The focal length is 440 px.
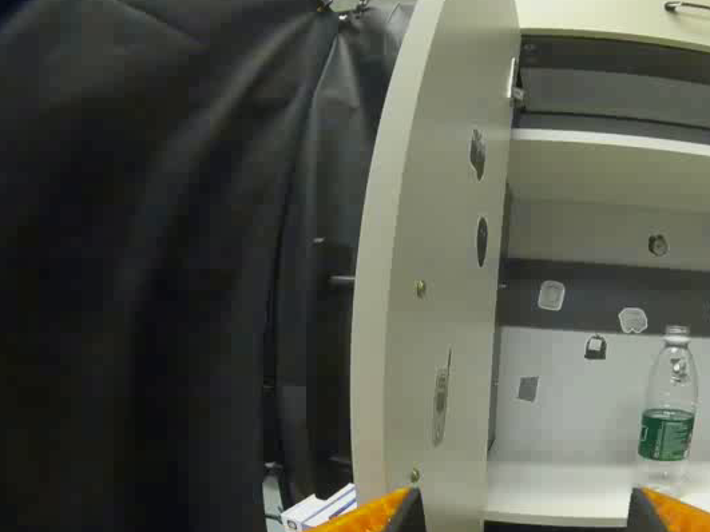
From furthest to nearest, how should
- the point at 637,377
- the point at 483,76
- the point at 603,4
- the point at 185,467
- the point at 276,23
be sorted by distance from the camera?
1. the point at 276,23
2. the point at 185,467
3. the point at 637,377
4. the point at 603,4
5. the point at 483,76

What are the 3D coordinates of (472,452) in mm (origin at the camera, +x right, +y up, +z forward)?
(77, -155, 277)

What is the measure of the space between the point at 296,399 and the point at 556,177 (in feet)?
2.002

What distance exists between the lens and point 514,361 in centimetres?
59.9

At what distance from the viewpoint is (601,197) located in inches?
21.48

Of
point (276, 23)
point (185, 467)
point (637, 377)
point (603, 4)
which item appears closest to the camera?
point (603, 4)

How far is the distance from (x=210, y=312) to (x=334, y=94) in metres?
0.551

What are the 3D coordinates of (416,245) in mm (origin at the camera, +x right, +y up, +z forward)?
(24, 9, 165)

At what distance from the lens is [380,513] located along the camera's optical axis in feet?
0.396

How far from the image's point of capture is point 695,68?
0.358 m

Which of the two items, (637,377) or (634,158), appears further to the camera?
(637,377)

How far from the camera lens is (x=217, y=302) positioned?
70.1 centimetres

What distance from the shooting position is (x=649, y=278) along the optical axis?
0.528m

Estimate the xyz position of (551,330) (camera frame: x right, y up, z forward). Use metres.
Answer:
(0.291, -0.110, 0.581)

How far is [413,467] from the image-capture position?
0.524ft

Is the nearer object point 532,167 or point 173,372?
point 532,167

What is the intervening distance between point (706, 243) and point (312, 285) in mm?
689

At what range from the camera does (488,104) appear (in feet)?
0.902

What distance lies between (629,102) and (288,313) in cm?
70.4

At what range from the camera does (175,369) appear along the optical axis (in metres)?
0.638

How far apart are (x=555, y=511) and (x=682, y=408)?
0.185 metres

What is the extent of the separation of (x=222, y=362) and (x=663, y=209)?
30.80 inches

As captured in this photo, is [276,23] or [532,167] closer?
[532,167]
